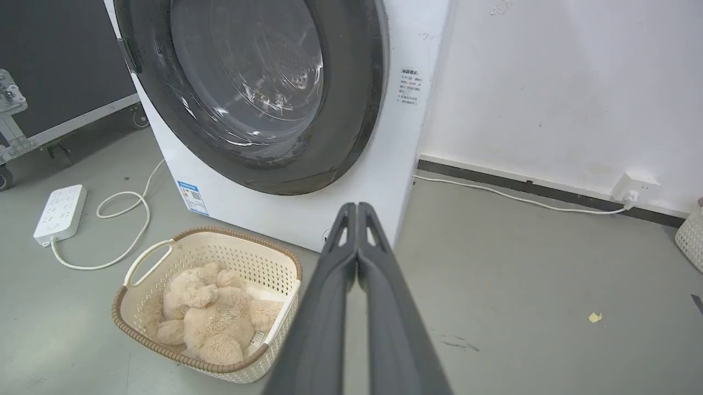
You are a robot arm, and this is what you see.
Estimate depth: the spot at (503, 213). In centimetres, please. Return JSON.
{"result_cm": 87.7}
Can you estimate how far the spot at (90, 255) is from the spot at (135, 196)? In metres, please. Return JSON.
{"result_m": 0.245}
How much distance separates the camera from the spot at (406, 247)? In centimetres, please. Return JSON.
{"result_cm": 75.8}
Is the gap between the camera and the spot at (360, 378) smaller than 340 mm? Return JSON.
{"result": false}
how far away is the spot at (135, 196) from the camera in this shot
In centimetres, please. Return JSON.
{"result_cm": 87.1}
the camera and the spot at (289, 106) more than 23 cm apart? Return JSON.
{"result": true}
